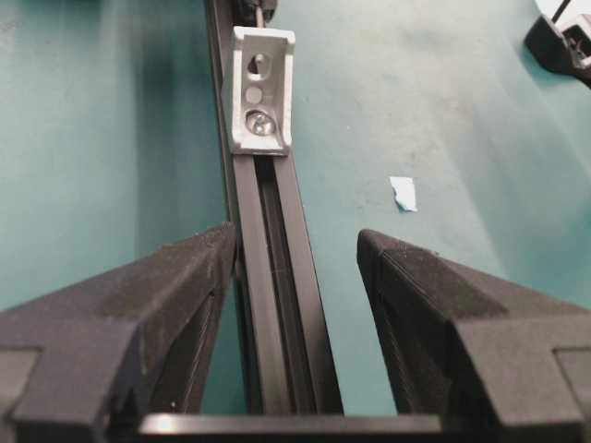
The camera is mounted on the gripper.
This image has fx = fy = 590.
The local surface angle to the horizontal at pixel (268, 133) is 7 degrees.
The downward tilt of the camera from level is 50 degrees.
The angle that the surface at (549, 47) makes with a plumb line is 11 degrees.
